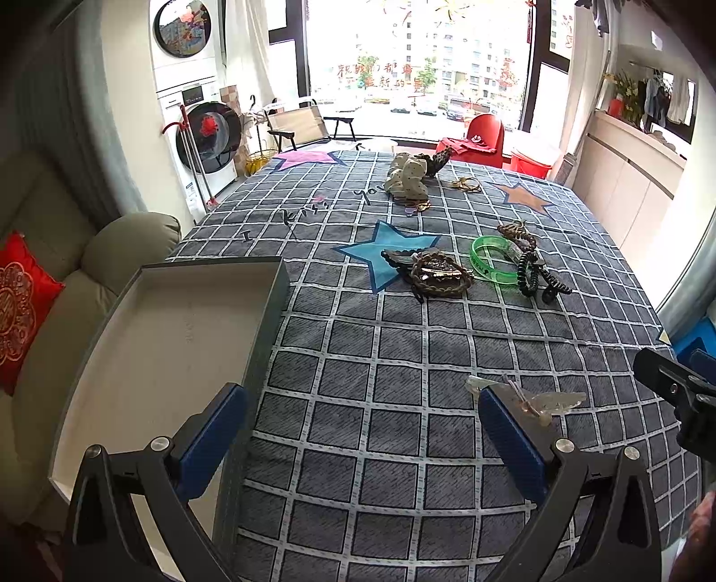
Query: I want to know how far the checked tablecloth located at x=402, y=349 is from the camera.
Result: 23.0 cm.
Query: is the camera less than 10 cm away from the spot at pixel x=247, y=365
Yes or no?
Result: No.
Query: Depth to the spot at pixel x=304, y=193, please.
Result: 42.9 cm.
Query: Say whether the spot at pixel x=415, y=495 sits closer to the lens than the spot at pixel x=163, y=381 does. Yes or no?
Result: Yes.
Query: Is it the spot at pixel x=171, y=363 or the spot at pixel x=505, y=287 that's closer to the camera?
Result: The spot at pixel x=171, y=363.
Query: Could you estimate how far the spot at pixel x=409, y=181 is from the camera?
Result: 38.4 cm.
